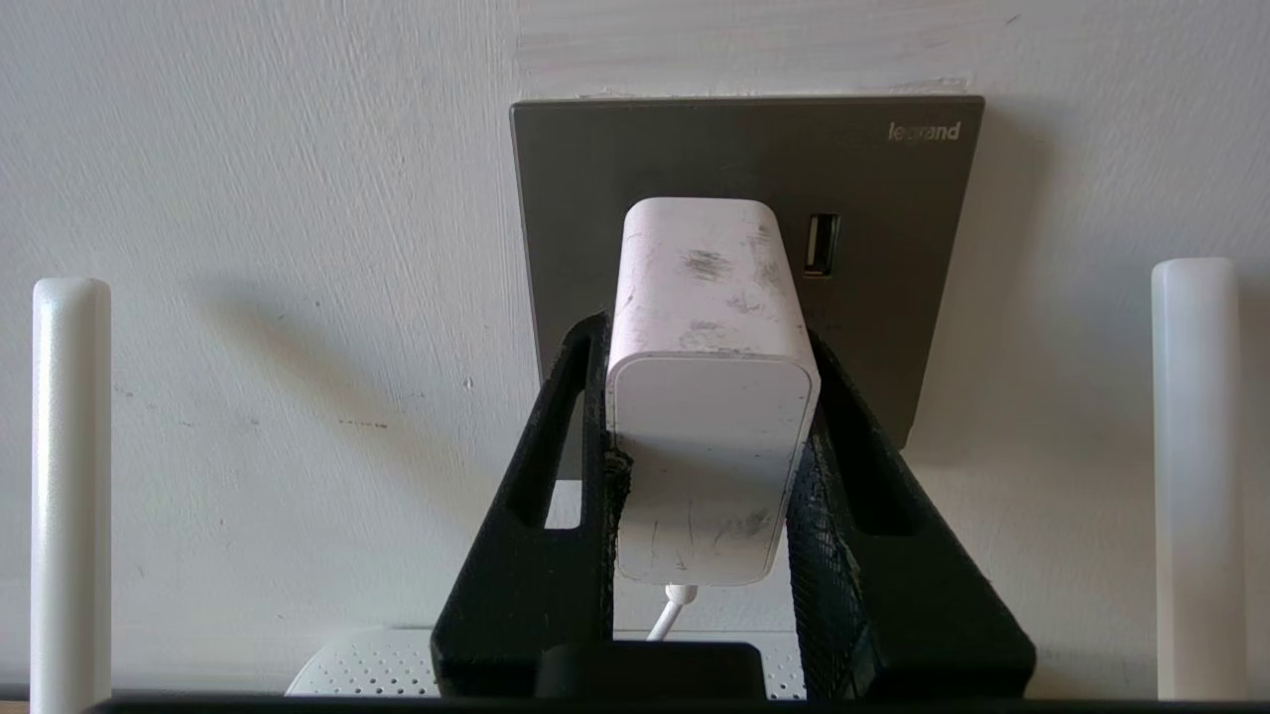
Is more or less of the wall socket found on the photo's left half than on its right half?
Answer: Less
If the image were rotated a full 360 degrees, which side would the wall socket be on, left or right?
Answer: Right
